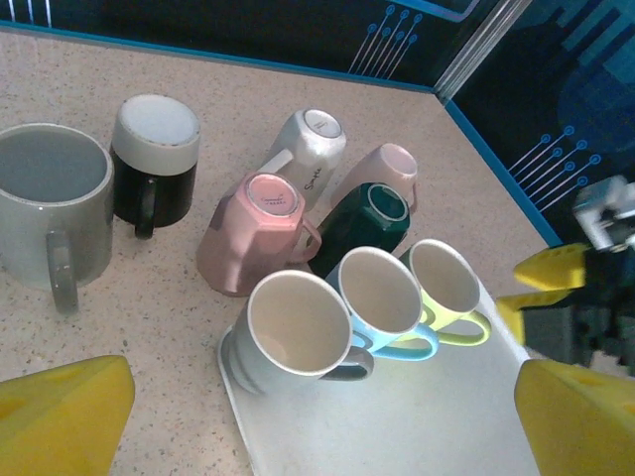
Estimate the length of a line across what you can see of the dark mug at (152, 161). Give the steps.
Actual size ≈ 12.9 cm
Edges: (142, 238), (162, 96)
Size in pixels = √((162 − 142)² + (238 − 96)²) = 143 px
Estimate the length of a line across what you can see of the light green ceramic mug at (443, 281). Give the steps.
Actual size ≈ 11.5 cm
Edges: (429, 239), (464, 345)
Size in pixels = √((464 − 429)² + (345 − 239)²) = 112 px
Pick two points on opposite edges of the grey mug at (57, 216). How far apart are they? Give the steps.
Actual size ≈ 12.8 cm
Edges: (57, 125), (57, 308)
Size in pixels = 308 − 125 = 183 px
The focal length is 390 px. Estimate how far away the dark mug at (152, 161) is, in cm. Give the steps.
Distance = focal length × actual size / size in pixels = 390 × 12.9 / 143 = 35.2 cm
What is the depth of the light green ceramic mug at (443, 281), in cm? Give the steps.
Distance = focal length × actual size / size in pixels = 390 × 11.5 / 112 = 40.0 cm
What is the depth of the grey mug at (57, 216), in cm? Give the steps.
Distance = focal length × actual size / size in pixels = 390 × 12.8 / 183 = 27.3 cm
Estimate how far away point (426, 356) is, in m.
0.34
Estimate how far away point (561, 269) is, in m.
0.34
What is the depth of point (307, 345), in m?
0.31
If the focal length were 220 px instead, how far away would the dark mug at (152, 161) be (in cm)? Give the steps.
Distance = focal length × actual size / size in pixels = 220 × 12.9 / 143 = 19.8 cm
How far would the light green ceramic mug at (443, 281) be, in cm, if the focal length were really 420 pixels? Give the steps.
Distance = focal length × actual size / size in pixels = 420 × 11.5 / 112 = 43.1 cm
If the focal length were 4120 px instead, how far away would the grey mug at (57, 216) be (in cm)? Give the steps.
Distance = focal length × actual size / size in pixels = 4120 × 12.8 / 183 = 288.2 cm
